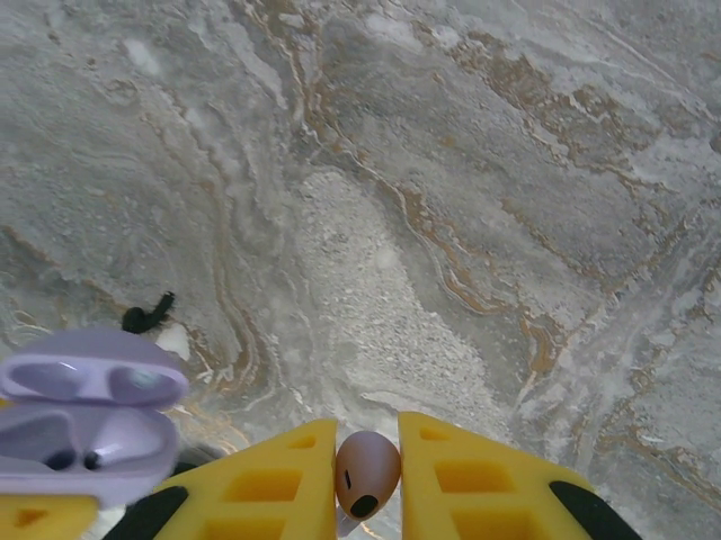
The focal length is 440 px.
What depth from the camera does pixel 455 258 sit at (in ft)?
0.778

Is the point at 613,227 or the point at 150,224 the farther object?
the point at 150,224

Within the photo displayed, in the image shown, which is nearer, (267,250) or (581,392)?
(581,392)

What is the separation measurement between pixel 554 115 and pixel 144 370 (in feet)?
0.772

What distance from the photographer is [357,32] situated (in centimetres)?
26.2

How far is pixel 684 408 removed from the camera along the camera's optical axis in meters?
0.214

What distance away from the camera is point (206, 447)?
0.775ft

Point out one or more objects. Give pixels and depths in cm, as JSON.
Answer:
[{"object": "open case", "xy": [91, 411], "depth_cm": 12.8}]

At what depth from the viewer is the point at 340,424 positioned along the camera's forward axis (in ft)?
0.758

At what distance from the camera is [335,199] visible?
0.816 feet

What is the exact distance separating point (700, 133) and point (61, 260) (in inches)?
14.46

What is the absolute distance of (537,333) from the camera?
0.227 meters

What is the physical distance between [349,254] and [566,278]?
0.378ft

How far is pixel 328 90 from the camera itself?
0.258 m

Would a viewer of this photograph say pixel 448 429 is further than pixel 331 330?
No

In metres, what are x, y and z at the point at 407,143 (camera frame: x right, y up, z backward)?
(0.025, 0.071, -0.249)

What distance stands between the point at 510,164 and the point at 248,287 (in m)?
0.160

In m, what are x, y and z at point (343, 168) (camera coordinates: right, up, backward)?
(-0.011, 0.058, -0.251)
